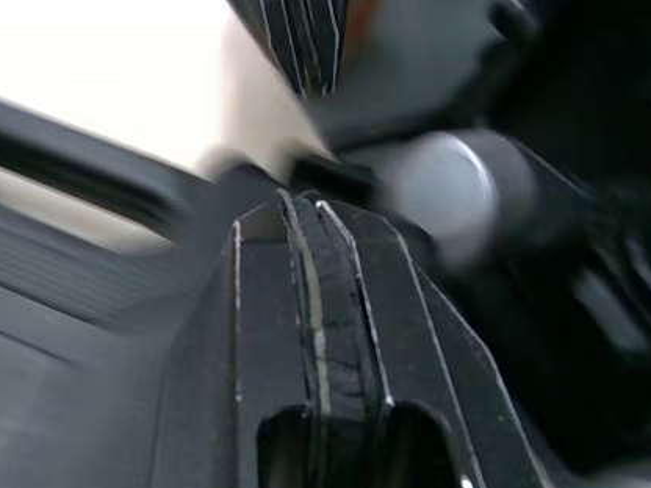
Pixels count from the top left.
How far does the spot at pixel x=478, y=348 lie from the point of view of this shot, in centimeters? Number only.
6.4
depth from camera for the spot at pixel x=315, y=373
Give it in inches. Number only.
2.3
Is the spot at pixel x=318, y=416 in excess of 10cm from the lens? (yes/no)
No
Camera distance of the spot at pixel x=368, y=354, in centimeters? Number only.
6.1
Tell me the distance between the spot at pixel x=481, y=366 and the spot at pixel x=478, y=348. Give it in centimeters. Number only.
0.2
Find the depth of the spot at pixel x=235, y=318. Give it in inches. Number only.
2.5
